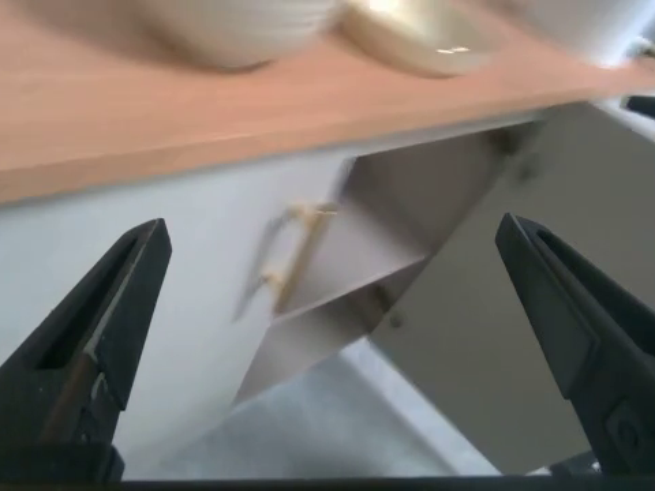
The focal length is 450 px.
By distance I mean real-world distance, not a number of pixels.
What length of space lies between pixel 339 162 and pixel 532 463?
0.741m

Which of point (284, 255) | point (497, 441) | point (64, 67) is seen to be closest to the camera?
point (64, 67)

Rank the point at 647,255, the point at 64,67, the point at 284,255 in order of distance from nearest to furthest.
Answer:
1. the point at 64,67
2. the point at 284,255
3. the point at 647,255

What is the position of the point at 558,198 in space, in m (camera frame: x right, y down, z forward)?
(0.312, -0.064, 0.617)

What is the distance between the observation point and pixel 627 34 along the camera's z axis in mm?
556

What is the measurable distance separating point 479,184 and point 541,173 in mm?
92

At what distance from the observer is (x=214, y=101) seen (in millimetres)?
210

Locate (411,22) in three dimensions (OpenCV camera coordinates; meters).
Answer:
(0.083, -0.222, 0.448)

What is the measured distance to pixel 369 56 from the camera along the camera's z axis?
1.092 feet

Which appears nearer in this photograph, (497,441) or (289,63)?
(289,63)

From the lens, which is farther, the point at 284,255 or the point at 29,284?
the point at 284,255

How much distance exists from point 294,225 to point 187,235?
9.7cm

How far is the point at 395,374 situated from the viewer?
44.23 inches

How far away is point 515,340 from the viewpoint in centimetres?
73.5

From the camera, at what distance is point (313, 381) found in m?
1.014

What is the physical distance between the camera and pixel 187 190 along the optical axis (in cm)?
23.7

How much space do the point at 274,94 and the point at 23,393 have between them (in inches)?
7.83

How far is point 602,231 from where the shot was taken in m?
0.594

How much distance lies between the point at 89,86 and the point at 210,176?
0.249ft

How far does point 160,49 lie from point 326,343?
0.753m

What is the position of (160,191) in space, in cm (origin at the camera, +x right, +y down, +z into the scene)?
(-8.6, -2.8, 22.5)

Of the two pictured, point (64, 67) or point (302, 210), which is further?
point (302, 210)

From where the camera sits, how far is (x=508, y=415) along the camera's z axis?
0.792m
